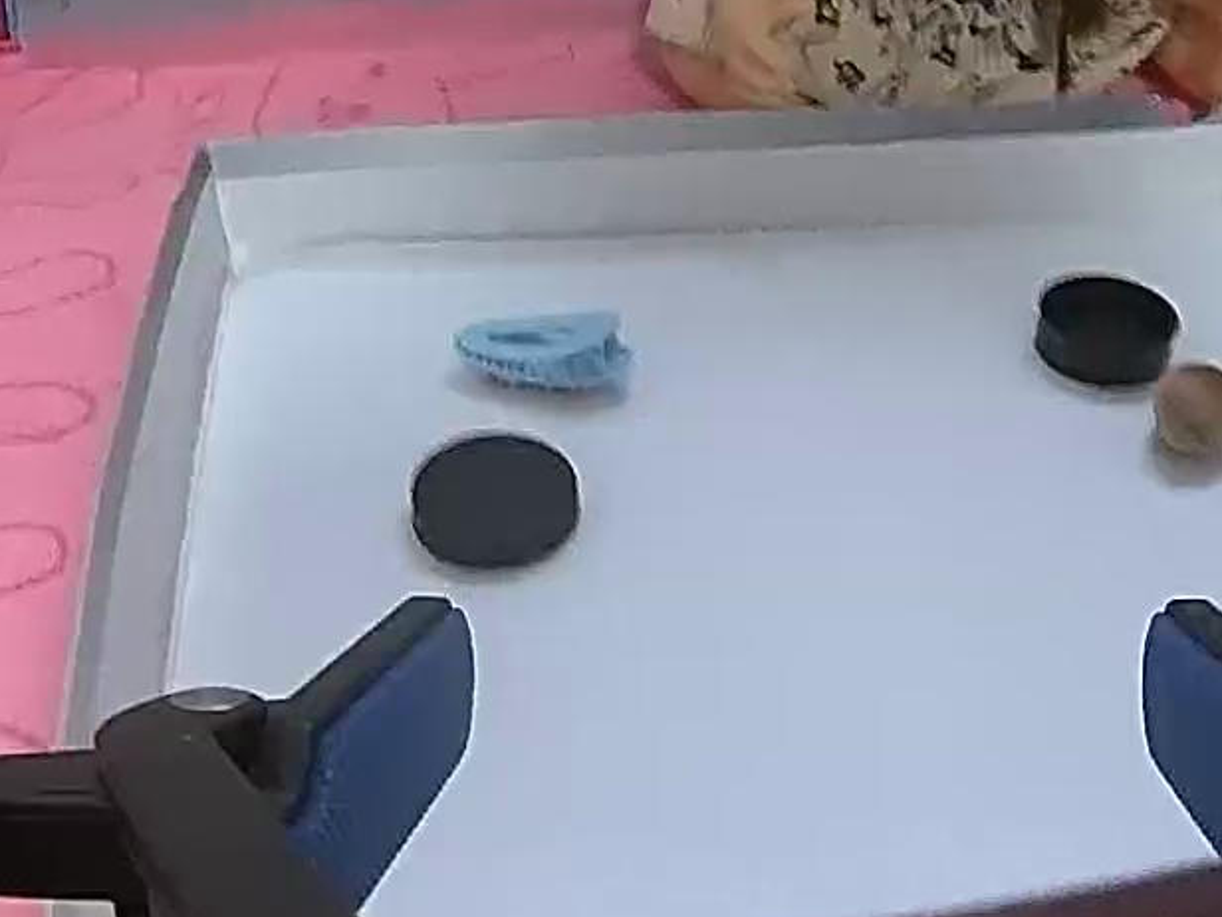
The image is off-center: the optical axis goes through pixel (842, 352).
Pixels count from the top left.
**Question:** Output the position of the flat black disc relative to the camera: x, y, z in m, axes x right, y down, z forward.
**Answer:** (-0.064, 0.046, 0.283)

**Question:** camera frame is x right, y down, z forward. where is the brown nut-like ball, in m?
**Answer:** (0.082, 0.032, 0.313)

